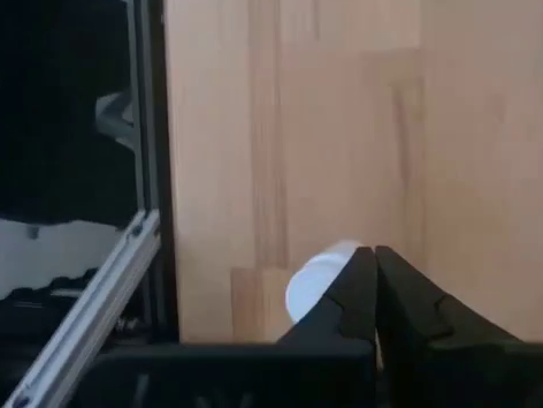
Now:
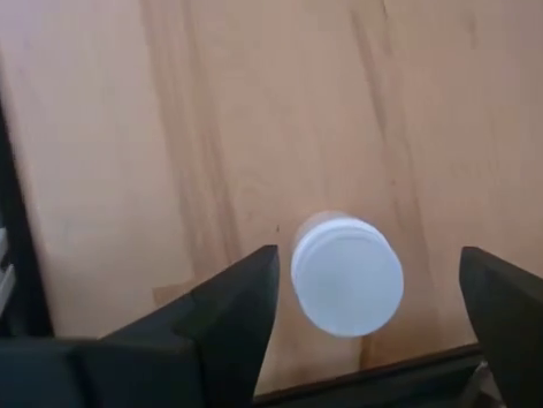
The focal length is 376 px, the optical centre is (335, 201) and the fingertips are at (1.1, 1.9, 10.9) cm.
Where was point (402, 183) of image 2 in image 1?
[413, 227]
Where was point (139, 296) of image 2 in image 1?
[223, 271]
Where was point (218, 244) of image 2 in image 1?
[273, 248]
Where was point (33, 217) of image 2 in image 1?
[174, 207]
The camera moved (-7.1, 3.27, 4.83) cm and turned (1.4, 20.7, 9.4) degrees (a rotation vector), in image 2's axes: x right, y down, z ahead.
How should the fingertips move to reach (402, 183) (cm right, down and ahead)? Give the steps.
Same point in image 1: (413, 227)
Lens distortion: small
Without the rotation = (413, 227) rotated by (-1.4, -20.7, -9.4) degrees = (280, 234)
Shift in x = 280 − 402 = -122 px
Pixels from centre = 280 − 335 = -55 px
Depth = (focal length × move right − pixels from centre × move ahead) / shift = (376 × (-7.1) − (-55) × 4.83) / (-122) = (-2669.6 − (-265.65)) / (-122) = -2403.95 / (-122) = 19.7 cm
Right of the camera = (x − centre x) × depth / focal length = (402 − 335) × 19.7 / 376 = 3.5 cm
Down from the camera = (y − centre y) × depth / focal length = (183 − 201) × 19.7 / 376 = -0.9 cm
Offset = (right, down, depth) − fingertips = (3.5, -0.9, 19.7) − (1.1, 1.9, 10.9) = (2.4, -2.8, 8.8) cm
Between the fingers? no
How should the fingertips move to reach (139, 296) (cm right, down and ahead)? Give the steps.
Same point in image 1: (223, 271)
Lens distortion: small
Without the rotation = (223, 271) rotated by (-1.4, -20.7, -9.4) degrees = (66, 329)
Shift in x = 66 − 139 = -73 px
Pixels from centre = 66 − 335 = -269 px
Depth = (focal length × move right − pixels from centre × move ahead) / shift = (376 × (-7.1) − (-269) × 4.83) / (-73) = (-2669.6 − (-1299.27)) / (-73) = -1370.33 / (-73) = 18.8 cm
Right of the camera = (x − centre x) × depth / focal length = (139 − 335) × 18.8 / 376 = -9.8 cm
Down from the camera = (y − centre y) × depth / focal length = (296 − 201) × 18.8 / 376 = 4.8 cm
Offset = (right, down, depth) − fingertips = (-9.8, 4.8, 18.8) − (1.1, 1.9, 10.9) = (-10.9, 2.9, 7.9) cm
Between the fingers? no
